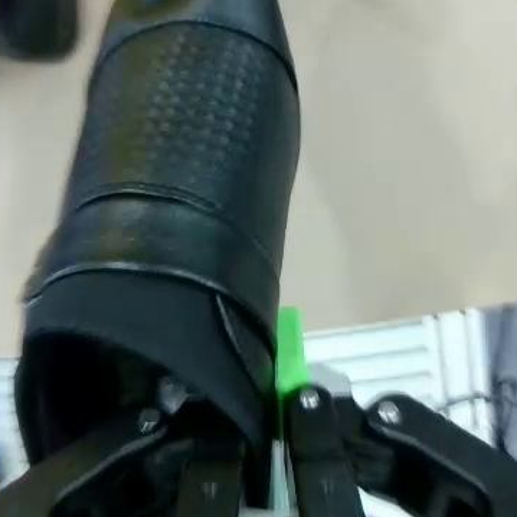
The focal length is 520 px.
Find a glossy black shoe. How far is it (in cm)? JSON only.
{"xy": [153, 287], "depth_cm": 10.3}
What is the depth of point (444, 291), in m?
0.389
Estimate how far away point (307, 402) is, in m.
0.100
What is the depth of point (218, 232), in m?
0.117
